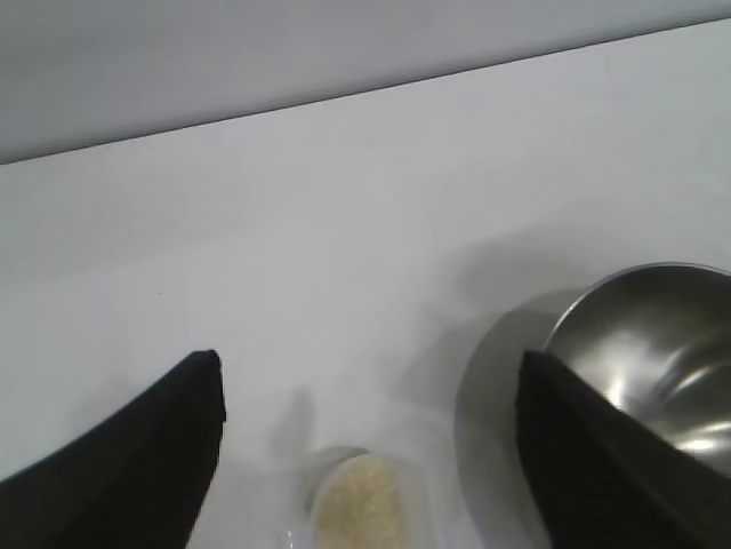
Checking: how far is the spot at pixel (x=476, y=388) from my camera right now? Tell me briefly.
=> From the lens, the spot at pixel (x=476, y=388) is about 40.8 cm away.
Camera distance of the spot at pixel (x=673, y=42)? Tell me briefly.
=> The camera is separated from the spot at pixel (x=673, y=42) by 55.1 cm.
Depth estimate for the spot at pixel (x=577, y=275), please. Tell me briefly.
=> The estimated depth of the spot at pixel (x=577, y=275) from the camera is 45.0 cm.
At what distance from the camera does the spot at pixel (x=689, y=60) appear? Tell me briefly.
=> The depth of the spot at pixel (x=689, y=60) is 54.9 cm.
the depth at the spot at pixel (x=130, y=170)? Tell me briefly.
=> The camera is separated from the spot at pixel (x=130, y=170) by 41.2 cm.
